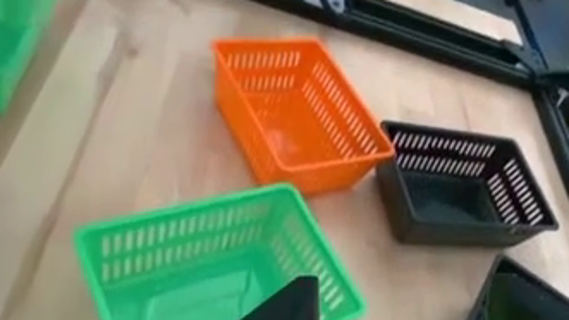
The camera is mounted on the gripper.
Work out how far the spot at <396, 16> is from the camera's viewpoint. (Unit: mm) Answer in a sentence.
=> Seen from the camera, the spot at <396, 16> lies at a depth of 703 mm.
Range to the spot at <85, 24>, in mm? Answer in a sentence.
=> Measured from the camera, the spot at <85, 24> is 541 mm away.
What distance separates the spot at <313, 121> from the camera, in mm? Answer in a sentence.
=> Measured from the camera, the spot at <313, 121> is 537 mm away.
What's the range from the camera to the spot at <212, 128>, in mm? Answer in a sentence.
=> Relative to the camera, the spot at <212, 128> sits at a depth of 498 mm.
